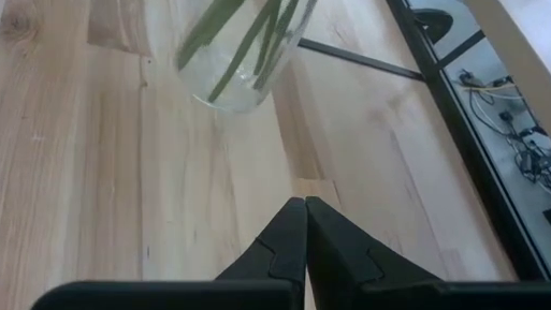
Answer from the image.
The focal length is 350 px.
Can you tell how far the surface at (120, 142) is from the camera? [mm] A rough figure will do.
Estimated at 193 mm.

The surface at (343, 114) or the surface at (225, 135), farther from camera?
The surface at (343, 114), by depth.

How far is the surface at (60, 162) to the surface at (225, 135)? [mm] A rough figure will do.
I get 96 mm.

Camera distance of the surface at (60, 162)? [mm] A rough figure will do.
172 mm or so.

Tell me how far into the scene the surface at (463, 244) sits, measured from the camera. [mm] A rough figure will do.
302 mm, roughly.

